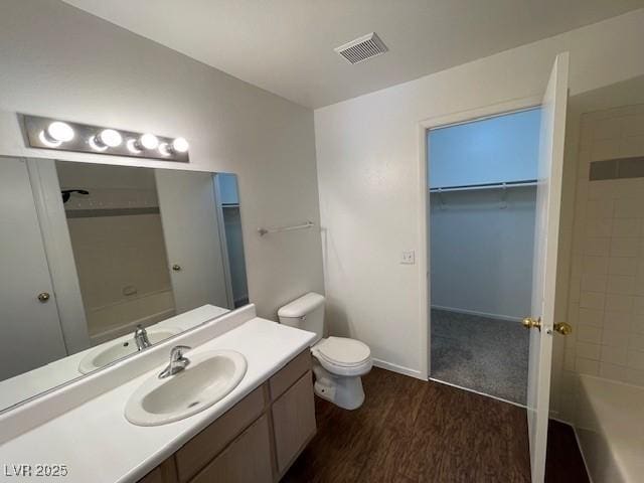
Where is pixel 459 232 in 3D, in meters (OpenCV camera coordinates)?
(1.68, -0.10, 3.31)

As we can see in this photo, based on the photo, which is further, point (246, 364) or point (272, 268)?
point (272, 268)

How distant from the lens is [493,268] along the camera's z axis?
10.4 ft

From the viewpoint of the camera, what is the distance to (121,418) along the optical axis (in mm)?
1015

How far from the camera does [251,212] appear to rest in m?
1.91

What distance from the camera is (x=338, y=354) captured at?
201 cm

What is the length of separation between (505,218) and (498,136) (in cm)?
90

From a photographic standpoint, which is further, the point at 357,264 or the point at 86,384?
the point at 357,264

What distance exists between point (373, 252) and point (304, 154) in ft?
3.42

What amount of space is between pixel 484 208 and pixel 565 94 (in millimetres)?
2308

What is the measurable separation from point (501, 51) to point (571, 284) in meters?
1.48

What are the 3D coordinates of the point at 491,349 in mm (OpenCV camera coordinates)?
(1644, 1049, 2629)

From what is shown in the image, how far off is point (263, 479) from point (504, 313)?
310cm

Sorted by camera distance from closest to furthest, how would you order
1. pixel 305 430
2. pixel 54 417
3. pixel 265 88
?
pixel 54 417, pixel 305 430, pixel 265 88

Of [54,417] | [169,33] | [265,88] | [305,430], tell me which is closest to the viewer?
[54,417]

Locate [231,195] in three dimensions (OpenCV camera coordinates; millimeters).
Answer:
(-590, -300, 1777)

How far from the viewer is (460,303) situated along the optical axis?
3459mm

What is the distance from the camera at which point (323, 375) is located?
217 cm

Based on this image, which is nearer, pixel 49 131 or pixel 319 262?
pixel 49 131

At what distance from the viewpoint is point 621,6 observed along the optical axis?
4.25 feet

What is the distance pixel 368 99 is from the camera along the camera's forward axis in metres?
2.17

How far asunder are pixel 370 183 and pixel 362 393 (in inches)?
65.9

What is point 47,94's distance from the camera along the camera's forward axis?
1.07 m
